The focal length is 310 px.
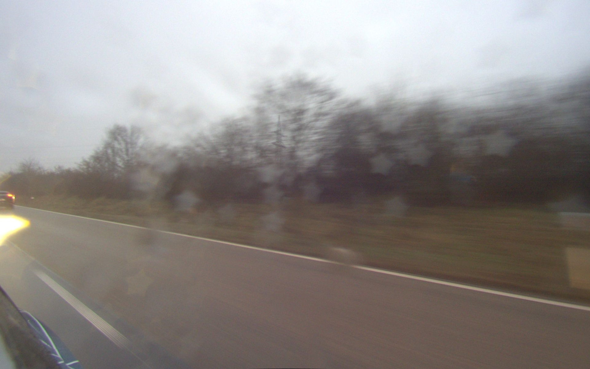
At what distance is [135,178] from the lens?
23395 millimetres

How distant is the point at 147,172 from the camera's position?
21.8m

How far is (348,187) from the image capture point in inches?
453

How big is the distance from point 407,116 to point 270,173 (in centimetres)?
743

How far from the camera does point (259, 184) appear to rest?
46.7 ft

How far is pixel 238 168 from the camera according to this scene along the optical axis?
16.1 meters

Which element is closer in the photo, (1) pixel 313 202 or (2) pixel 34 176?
(1) pixel 313 202

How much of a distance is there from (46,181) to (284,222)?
1898 inches

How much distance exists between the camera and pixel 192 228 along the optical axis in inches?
454

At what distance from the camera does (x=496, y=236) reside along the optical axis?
273 inches

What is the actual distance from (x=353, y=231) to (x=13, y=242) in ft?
33.1

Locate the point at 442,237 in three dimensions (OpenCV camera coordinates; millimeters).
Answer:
(3760, 1304, 7555)

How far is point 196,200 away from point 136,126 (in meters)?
19.3

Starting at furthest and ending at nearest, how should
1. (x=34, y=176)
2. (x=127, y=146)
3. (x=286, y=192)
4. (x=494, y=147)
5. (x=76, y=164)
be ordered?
(x=34, y=176) > (x=76, y=164) > (x=127, y=146) > (x=286, y=192) > (x=494, y=147)

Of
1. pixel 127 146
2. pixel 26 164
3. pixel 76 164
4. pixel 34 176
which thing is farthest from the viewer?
pixel 26 164

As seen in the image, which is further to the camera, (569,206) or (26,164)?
(26,164)

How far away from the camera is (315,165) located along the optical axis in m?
12.6

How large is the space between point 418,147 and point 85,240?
10.7 m

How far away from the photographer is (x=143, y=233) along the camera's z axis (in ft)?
34.0

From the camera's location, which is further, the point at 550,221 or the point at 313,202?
the point at 313,202

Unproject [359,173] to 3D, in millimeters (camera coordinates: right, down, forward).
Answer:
(2512, -363, 11103)

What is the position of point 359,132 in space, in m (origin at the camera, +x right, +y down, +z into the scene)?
(2.68, -1.92, 11.90)

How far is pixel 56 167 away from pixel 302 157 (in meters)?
58.6
